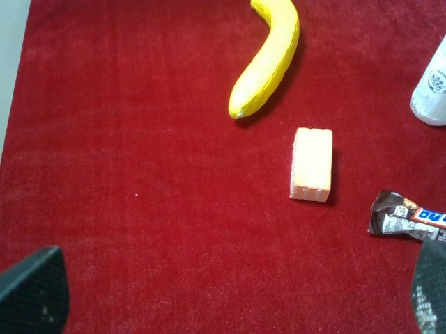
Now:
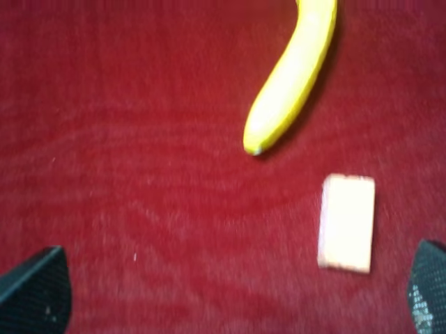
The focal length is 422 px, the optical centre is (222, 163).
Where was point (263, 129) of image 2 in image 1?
[243, 94]
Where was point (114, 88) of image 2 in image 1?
[128, 80]
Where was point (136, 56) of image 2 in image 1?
[146, 61]
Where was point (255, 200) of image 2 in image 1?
[238, 155]
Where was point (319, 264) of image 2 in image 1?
[291, 197]
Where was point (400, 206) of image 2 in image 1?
[356, 159]
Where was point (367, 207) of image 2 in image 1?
[327, 148]
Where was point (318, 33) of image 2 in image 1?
[284, 35]
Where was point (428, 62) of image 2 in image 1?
[370, 66]
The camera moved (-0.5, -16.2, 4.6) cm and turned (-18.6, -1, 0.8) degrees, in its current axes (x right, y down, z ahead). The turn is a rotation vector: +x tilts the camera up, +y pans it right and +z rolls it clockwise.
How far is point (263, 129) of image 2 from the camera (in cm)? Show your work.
In image 1: (243, 94)
Lens distortion: small
With the camera's turn undone = (243, 94) rotated by (18.6, 1, -0.8) degrees = (251, -61)
Shift in y = -61 - 129 = -190 px
Pixels from centre = -61 - 163 = -224 px
Depth = (focal length * move down - pixels from centre * move ahead) / shift = (422 * (-16.2) - (-224) * 4.6) / (-190) = (-6836.4 - (-1030.4)) / (-190) = -5806 / (-190) = 30.6 cm
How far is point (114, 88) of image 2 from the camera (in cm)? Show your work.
In image 1: (128, 80)
Lens distortion: small
With the camera's turn undone = (128, 80) rotated by (18.6, 1, -0.8) degrees = (122, -76)
Shift in y = -76 - 88 = -164 px
Pixels from centre = -76 - 163 = -239 px
Depth = (focal length * move down - pixels from centre * move ahead) / shift = (422 * (-16.2) - (-239) * 4.6) / (-164) = (-6836.4 - (-1099.4)) / (-164) = -5737 / (-164) = 35.0 cm
